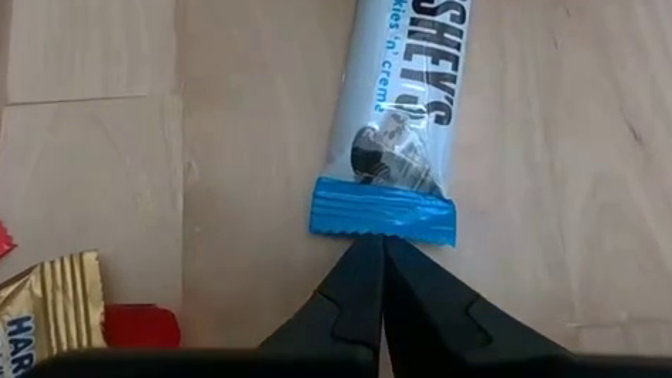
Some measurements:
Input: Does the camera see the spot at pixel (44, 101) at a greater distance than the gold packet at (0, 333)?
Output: Yes.
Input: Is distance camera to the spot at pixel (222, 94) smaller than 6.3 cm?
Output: No.
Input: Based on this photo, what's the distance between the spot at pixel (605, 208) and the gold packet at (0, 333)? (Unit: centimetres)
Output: About 13.8 cm.
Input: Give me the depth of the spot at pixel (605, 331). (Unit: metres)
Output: About 0.107 m.
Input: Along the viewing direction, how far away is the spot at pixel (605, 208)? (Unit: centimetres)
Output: About 11.3 cm.
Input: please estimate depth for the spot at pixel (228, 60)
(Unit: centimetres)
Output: About 12.0 cm.
